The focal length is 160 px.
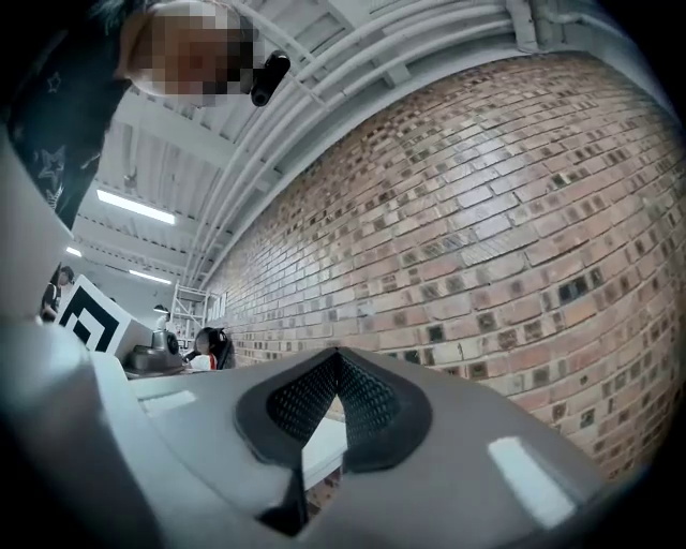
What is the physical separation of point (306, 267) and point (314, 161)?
0.88 m

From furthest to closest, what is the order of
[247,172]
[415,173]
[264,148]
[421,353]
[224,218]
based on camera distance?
[224,218] > [247,172] > [264,148] > [415,173] > [421,353]

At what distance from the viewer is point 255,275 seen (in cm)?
119.8

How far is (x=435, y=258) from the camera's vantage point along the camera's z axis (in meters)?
0.43

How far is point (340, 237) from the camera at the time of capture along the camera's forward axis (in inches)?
27.62

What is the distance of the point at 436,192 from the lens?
1.546 ft

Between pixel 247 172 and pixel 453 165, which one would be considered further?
pixel 247 172

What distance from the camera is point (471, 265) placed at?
0.37 meters

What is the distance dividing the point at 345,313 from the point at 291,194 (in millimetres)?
1056

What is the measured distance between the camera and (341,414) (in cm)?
46.6

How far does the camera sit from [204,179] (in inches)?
60.63

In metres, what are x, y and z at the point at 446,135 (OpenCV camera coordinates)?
(0.427, -0.550, 0.479)

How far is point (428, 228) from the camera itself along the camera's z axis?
468 mm

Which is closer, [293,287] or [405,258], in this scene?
[405,258]

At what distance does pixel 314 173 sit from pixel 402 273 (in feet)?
3.17

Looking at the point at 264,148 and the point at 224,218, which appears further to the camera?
the point at 224,218

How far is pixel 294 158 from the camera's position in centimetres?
156.2

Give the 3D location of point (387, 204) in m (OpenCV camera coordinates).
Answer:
(0.175, -0.254, 0.588)

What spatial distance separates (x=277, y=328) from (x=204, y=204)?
239.2 cm

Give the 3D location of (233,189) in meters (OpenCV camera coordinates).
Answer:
(-1.090, -0.808, 1.344)

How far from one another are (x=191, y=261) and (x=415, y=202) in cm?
400.9

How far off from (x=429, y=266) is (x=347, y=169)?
2.255 ft

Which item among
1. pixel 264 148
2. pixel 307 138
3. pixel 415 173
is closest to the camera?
pixel 415 173
